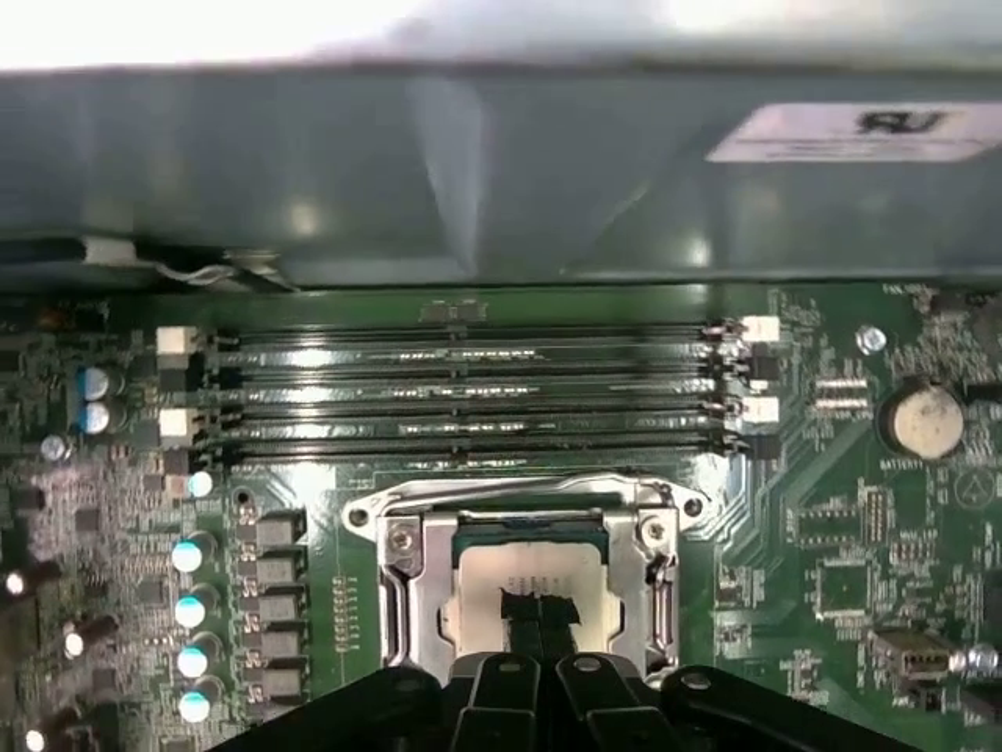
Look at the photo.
Question: Measure the width of the coin battery from the image.
[A] 23 millimeters
[B] 6 millimeters
[C] 11 millimeters
Answer: [A] 23 millimeters

Question: Not the pixel distance, the real one: how far is the cpu located at x=525, y=572 from the coin battery located at x=919, y=420?
[A] 71 millimeters
[B] 120 millimeters
Answer: [B] 120 millimeters

Question: How far does the cpu lie from the point of view of this shot?
[A] 169 millimeters
[B] 94 millimeters
Answer: [A] 169 millimeters

Question: I want to know how far the coin battery is from the camera.
[A] 573 millimeters
[B] 316 millimeters
[C] 1038 millimeters
[D] 174 millimeters
Answer: [D] 174 millimeters

